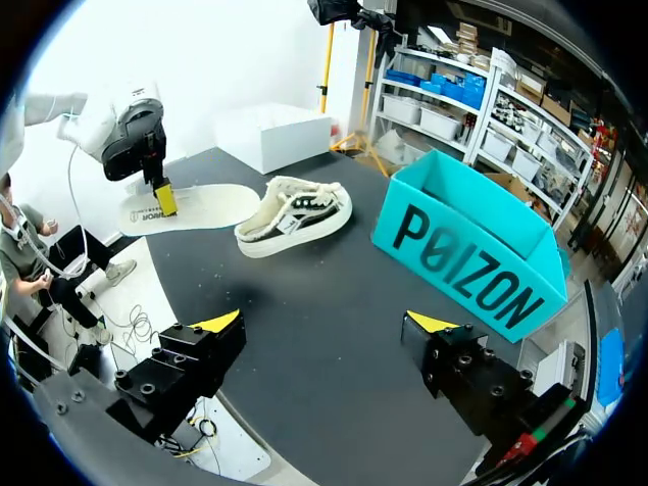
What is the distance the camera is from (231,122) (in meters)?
0.596

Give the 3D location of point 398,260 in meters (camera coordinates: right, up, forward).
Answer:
(0.148, -0.036, 0.410)

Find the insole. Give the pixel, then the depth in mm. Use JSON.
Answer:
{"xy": [197, 207], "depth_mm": 268}

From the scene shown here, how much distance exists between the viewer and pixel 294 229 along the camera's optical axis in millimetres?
393

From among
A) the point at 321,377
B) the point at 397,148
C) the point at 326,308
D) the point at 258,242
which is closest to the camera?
the point at 321,377

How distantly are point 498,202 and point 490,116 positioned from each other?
1.665 metres

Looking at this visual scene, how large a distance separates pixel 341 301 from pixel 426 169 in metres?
0.407

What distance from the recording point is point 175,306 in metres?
0.299

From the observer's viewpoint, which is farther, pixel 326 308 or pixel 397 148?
pixel 397 148

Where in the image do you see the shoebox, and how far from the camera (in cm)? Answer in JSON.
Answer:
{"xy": [467, 263], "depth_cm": 29.8}

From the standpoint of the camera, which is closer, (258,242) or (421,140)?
(258,242)

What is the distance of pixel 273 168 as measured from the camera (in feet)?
2.054

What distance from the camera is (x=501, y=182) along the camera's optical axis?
1.190 meters

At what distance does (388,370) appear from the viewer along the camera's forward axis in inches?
10.44

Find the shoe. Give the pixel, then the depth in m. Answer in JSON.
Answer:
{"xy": [295, 214], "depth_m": 0.386}

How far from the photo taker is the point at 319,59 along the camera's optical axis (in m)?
1.539

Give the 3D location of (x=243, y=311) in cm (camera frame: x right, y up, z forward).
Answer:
(-12.7, -10.9, 31.2)

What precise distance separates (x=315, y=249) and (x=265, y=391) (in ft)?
0.886

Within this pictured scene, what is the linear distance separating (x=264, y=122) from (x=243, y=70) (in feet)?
3.122

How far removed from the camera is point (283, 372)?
25.6 centimetres
